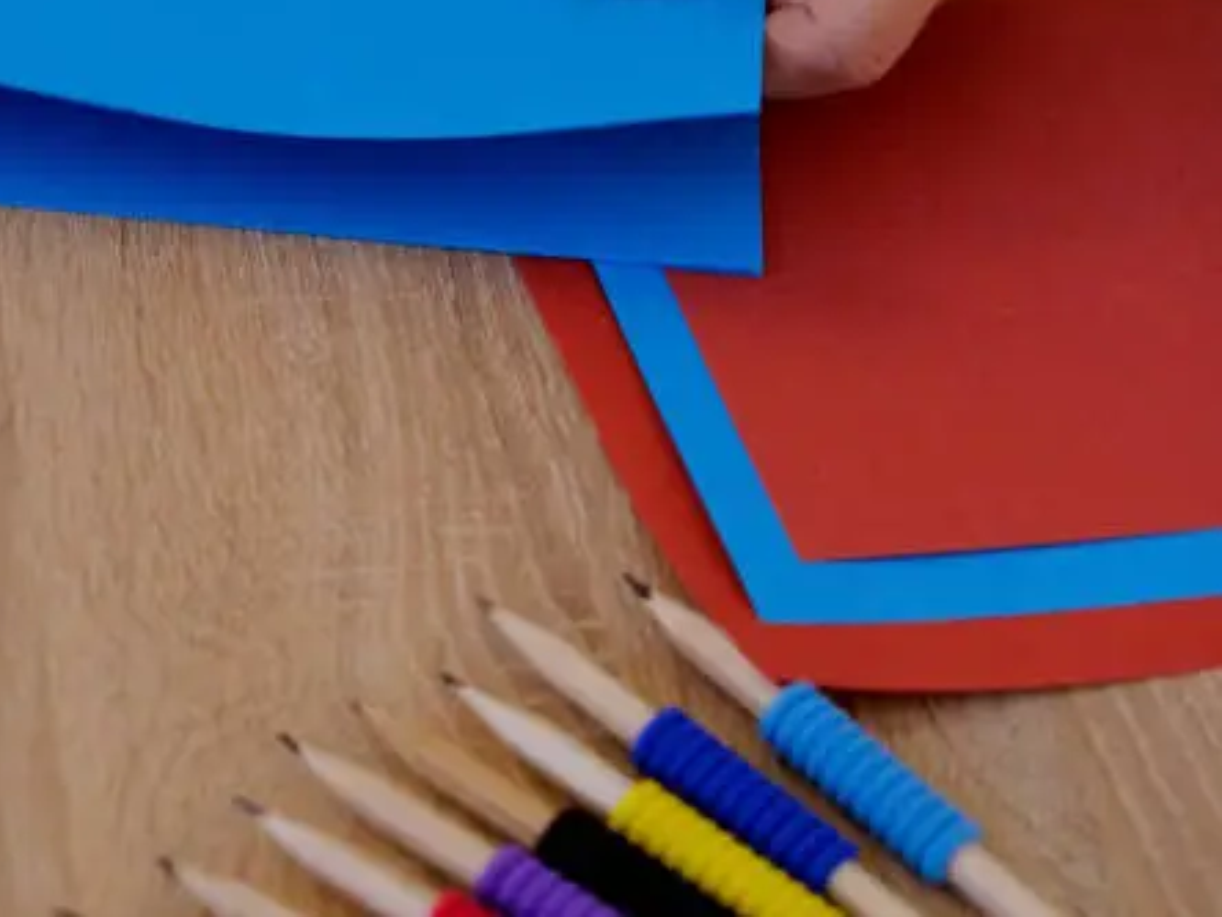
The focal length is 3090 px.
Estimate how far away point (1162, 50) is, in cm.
56.4
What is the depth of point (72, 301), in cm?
51.6
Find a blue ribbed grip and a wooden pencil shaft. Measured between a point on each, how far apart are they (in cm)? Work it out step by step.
Blue ribbed grip: at (868, 780), depth ≈ 45.9 cm
Wooden pencil shaft: at (403, 816), depth ≈ 44.7 cm
Gap in the image plane ≈ 6.9 cm
Depth gap = 45.9 − 44.7 = 1.2 cm
Straight-line distance = √(gap in the image plane² + depth gap²) = √(6.9² + 1.2²) = 7.0 cm
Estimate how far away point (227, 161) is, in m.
0.534
